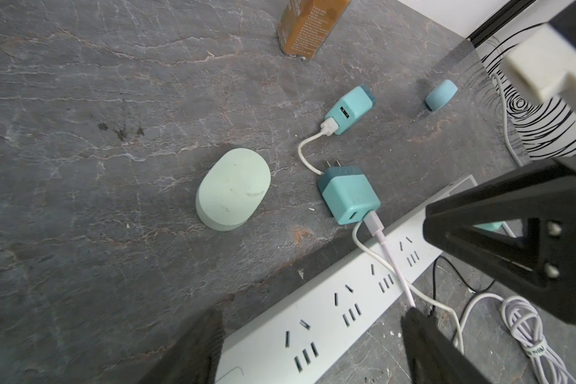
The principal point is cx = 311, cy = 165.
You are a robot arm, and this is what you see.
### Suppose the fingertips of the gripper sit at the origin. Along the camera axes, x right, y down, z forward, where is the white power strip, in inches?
-0.5, 1.8, 2.2

